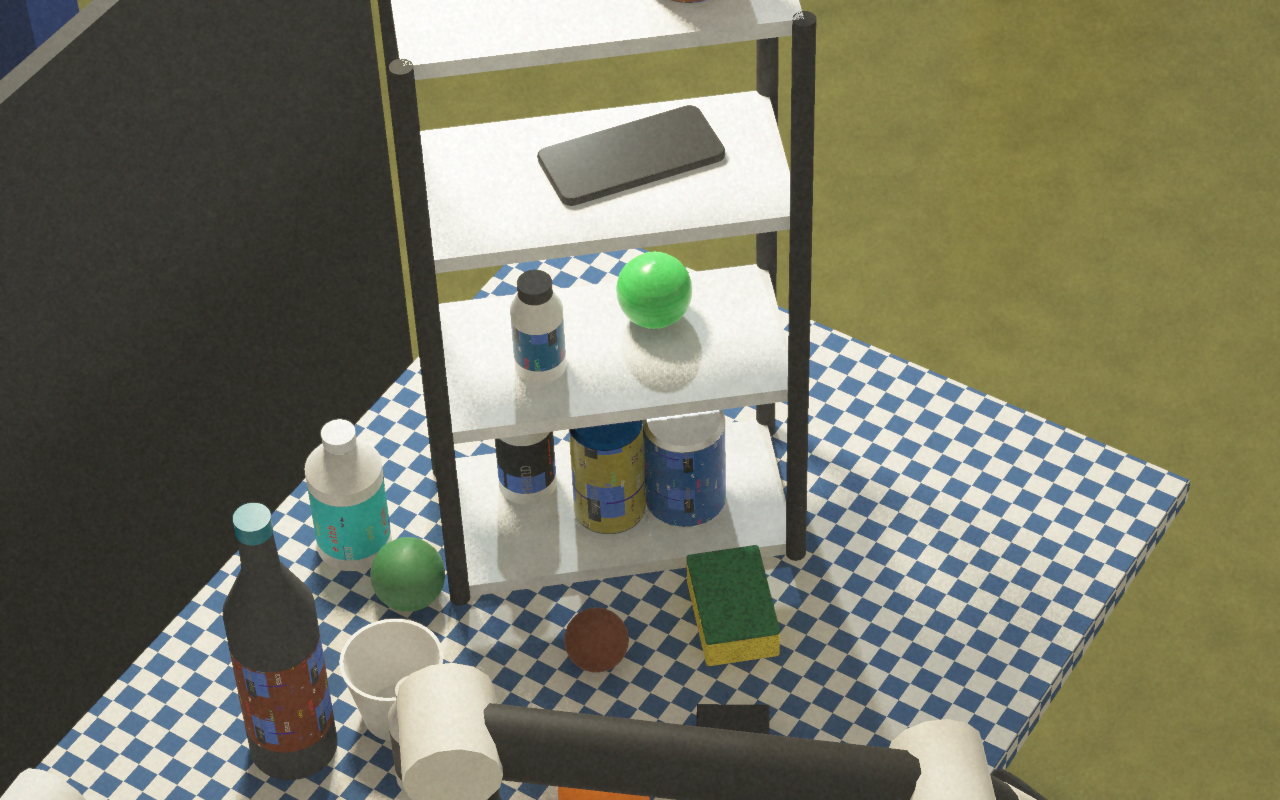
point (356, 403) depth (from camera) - 334 centimeters.
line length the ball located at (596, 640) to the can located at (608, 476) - 16 centimeters.
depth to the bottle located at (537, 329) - 256 centimeters.
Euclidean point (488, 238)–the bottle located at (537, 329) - 14 centimeters.
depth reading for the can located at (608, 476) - 269 centimeters.
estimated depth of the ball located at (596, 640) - 263 centimeters.
